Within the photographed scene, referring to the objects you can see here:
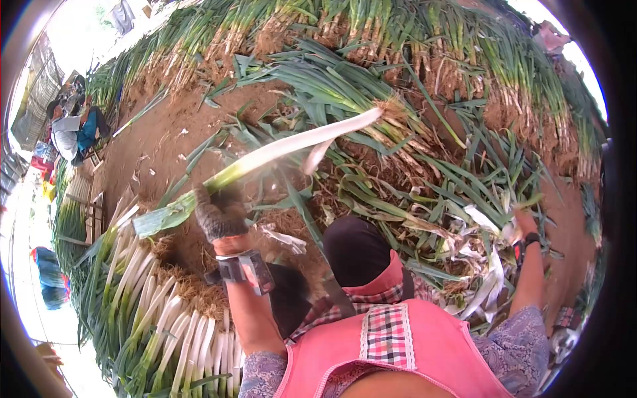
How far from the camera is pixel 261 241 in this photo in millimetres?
776

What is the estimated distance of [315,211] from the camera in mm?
783

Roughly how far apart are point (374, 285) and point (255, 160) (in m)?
0.312

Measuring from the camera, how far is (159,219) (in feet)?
1.070

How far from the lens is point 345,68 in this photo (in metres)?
0.819

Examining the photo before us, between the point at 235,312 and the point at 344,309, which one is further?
the point at 344,309

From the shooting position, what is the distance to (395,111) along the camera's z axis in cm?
79.4

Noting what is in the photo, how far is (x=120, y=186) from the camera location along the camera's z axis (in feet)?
3.479

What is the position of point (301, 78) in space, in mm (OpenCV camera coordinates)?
(-16, -505, 810)

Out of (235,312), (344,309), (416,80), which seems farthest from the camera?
(416,80)

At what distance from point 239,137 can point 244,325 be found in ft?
2.804

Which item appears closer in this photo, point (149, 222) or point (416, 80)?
point (149, 222)

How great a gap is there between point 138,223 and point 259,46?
1.099m

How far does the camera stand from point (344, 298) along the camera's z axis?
36.4 cm

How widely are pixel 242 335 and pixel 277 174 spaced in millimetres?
659

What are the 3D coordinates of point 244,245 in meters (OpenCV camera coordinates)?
(-0.094, 0.084, 0.299)

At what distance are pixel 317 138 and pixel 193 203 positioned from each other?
9.32 inches

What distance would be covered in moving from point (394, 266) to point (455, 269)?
19.49 inches

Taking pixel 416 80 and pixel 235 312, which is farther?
pixel 416 80

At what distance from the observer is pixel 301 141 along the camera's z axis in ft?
1.022

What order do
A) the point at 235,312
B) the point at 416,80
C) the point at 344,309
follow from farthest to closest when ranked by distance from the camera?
the point at 416,80, the point at 344,309, the point at 235,312

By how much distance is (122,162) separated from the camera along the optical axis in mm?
1133

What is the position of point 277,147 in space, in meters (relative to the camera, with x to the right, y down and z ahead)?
(-0.043, -0.069, 0.313)
